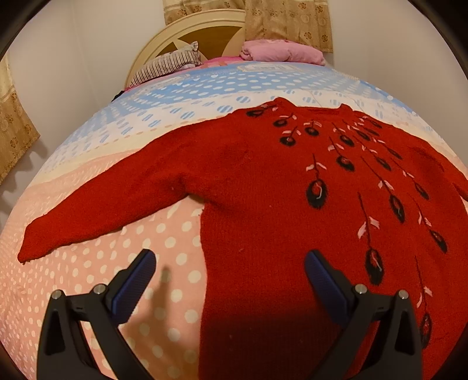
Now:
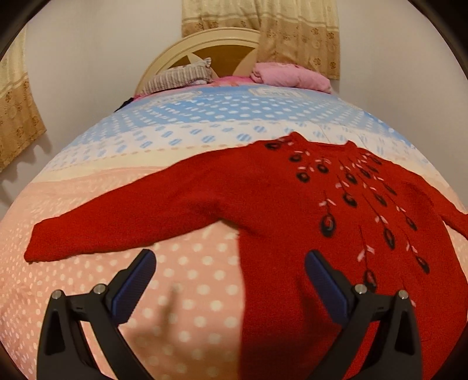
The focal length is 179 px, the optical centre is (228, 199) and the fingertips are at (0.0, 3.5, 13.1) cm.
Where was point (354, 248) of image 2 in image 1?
[352, 221]
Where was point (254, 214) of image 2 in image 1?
[227, 185]
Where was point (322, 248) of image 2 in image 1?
[309, 221]
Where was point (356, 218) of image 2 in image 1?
[354, 184]
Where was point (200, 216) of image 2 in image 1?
[168, 193]
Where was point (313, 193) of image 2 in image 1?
[299, 156]
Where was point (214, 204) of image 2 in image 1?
[185, 179]
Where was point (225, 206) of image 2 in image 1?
[196, 180]
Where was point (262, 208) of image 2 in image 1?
[238, 178]
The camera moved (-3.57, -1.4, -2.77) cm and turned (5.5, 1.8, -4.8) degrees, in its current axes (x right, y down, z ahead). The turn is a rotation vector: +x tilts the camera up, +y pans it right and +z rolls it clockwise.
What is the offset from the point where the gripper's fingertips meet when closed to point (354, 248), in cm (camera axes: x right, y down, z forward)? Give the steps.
Match in image 1: (352, 221)
Lens distortion: too large to triangulate
Depth by eye ≈ 14.4 cm
Right of the camera ≈ 12.8 cm
Down from the camera ≈ 5.0 cm
From the fingertips = (right, down, depth) - fingertips = (12.8, 5.0, 14.4) - (0.0, 3.5, 13.1) = (12.8, 1.5, 1.3) cm
Between the fingers? no
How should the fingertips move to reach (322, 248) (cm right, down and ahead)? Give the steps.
Match in image 1: (309, 221)
Lens distortion: too large to triangulate
Depth by eye ≈ 15.1 cm
Right of the camera ≈ 9.1 cm
Down from the camera ≈ 4.7 cm
From the fingertips = (right, down, depth) - fingertips = (9.1, 4.7, 15.1) - (0.0, 3.5, 13.1) = (9.1, 1.2, 2.0) cm
Between the fingers? no
